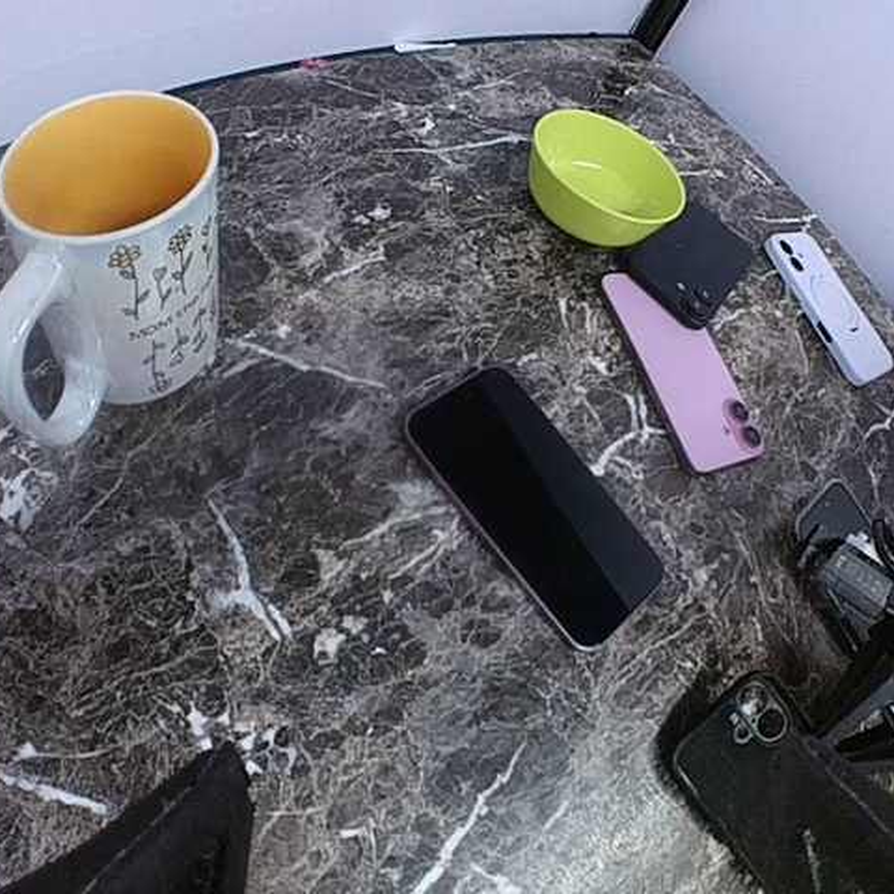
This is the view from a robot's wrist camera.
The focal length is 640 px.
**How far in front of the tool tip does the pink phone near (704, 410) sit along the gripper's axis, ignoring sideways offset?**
About 29.9cm, forward only.

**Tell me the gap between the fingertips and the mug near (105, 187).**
28.0cm in a straight line.

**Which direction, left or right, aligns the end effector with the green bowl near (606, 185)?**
Right, I think.

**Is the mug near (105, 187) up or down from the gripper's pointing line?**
It's up.

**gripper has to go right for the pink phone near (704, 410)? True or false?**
true

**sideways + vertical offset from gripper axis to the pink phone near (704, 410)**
Shift 12.5cm right and 4.6cm down.

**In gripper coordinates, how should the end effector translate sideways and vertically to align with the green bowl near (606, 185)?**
Shift 7.6cm right and 8.7cm up.

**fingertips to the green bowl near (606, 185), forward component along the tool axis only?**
About 42.1cm.

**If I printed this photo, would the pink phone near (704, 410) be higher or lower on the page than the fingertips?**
In the photo, the pink phone near (704, 410) appears higher than the fingertips.

